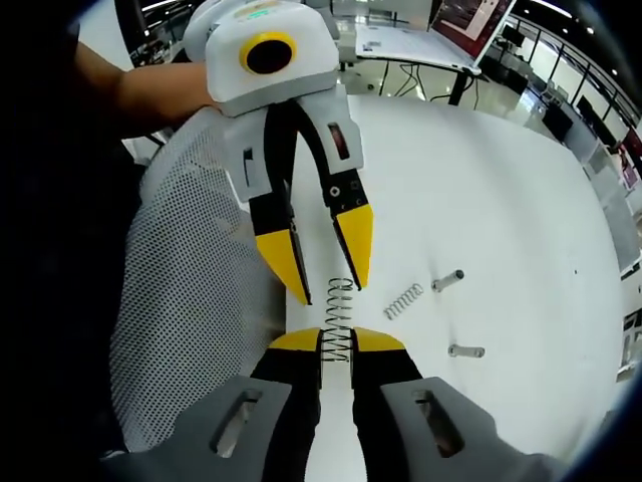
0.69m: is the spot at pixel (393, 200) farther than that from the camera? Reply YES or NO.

NO

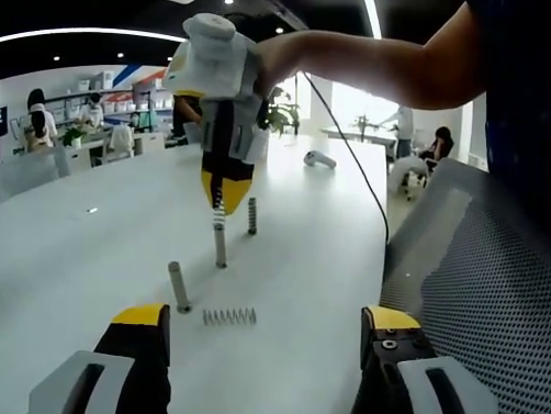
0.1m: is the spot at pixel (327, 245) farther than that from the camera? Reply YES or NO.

YES

